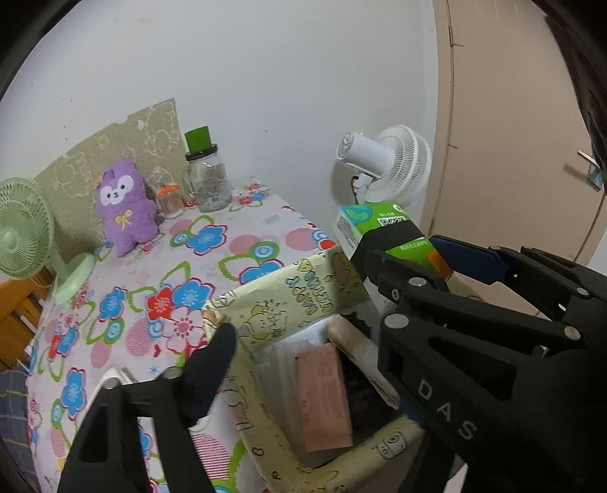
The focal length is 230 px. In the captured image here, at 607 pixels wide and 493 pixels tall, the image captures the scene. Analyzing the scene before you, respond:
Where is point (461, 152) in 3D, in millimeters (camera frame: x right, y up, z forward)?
(699, 507, 788)

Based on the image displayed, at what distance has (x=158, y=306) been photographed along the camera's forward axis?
0.964 feet

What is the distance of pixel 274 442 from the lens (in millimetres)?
114

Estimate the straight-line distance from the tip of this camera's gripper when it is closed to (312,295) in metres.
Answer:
0.08

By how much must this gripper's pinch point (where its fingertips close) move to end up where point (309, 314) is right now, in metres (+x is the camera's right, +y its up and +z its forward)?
(0.003, -0.013, 0.093)

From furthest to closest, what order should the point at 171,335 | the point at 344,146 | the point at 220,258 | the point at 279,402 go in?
the point at 344,146, the point at 220,258, the point at 171,335, the point at 279,402

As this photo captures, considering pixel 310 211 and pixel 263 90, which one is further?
pixel 310 211

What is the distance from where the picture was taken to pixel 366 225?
13.9 centimetres

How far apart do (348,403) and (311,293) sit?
0.332ft

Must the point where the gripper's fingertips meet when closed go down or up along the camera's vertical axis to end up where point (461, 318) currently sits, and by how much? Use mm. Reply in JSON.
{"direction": "up", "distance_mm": 18}

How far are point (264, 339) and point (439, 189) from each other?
1.16 metres

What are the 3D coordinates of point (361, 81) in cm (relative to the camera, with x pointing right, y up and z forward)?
(18.9, 62.4, 59.5)

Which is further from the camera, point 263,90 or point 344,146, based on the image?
point 344,146

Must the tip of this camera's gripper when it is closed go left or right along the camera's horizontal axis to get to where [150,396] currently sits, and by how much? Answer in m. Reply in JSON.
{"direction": "left", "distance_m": 0.053}

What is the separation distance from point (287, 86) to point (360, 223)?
2.003 feet

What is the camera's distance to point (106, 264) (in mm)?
388

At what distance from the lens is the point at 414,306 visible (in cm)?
7.4

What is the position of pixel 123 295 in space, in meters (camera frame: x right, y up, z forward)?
(-0.321, -0.053, 0.315)

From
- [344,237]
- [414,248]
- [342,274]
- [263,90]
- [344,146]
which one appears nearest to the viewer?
[414,248]

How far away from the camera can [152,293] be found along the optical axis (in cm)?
31.3

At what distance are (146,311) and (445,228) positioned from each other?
1284 mm

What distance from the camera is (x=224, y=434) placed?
17.2cm

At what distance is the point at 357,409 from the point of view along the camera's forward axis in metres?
0.15

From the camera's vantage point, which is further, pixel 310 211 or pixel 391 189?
pixel 310 211

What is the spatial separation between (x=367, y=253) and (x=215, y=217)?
0.41m

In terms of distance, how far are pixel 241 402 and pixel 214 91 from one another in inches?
24.83

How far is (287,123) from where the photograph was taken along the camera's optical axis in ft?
1.92
